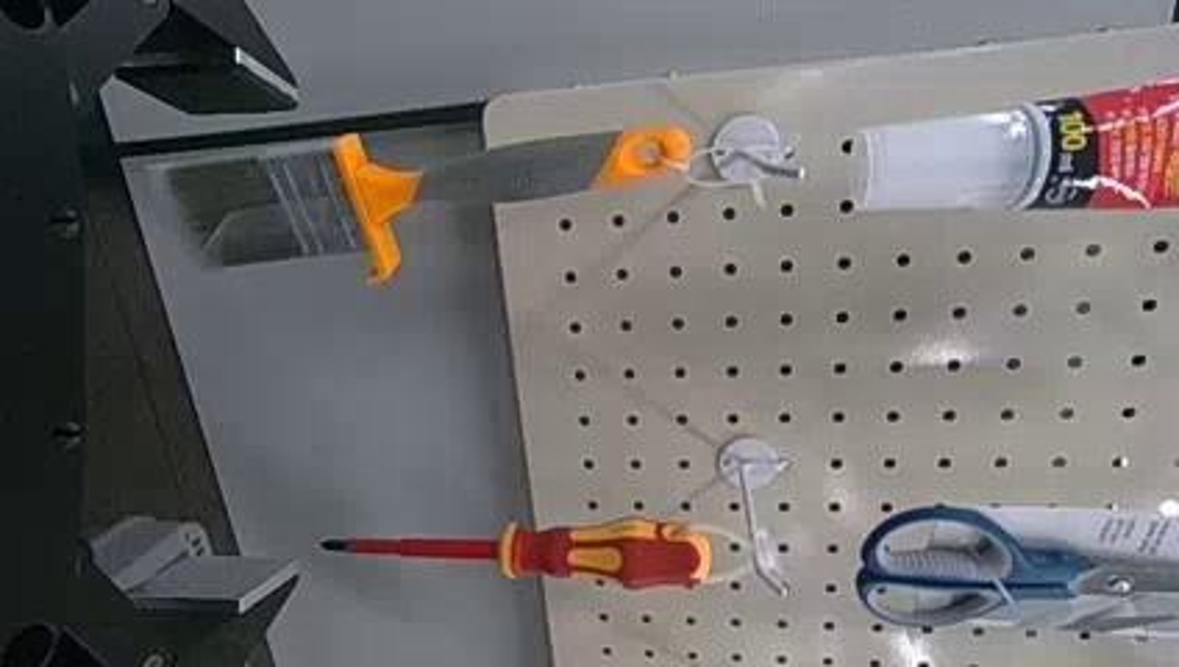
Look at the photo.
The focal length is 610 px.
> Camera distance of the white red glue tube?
7.5 inches
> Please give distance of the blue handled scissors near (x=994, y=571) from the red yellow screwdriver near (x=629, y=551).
6.0 inches
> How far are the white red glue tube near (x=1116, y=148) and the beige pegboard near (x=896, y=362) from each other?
5.9 inches
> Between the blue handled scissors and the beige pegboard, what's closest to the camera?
The blue handled scissors
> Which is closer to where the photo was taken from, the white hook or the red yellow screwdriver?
The red yellow screwdriver
